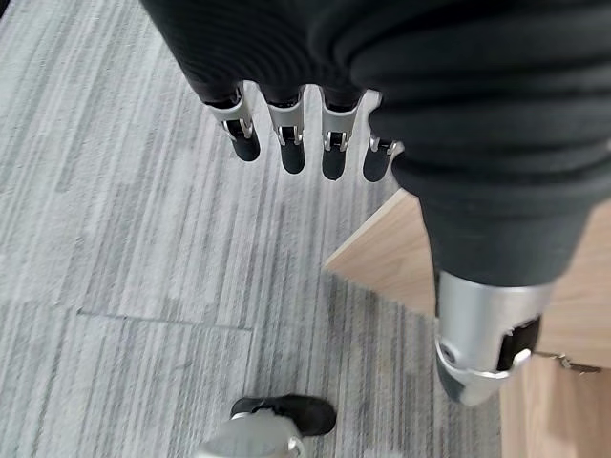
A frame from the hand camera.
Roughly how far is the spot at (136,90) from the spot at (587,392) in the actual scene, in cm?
I get 109.3 centimeters.
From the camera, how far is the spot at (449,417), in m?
About 0.581 meters from the camera.
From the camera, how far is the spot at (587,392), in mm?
I'd say 557 millimeters.
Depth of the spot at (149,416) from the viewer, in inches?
20.1 inches from the camera.
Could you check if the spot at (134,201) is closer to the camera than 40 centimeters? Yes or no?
No
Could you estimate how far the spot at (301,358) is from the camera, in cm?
56.9 centimeters from the camera.
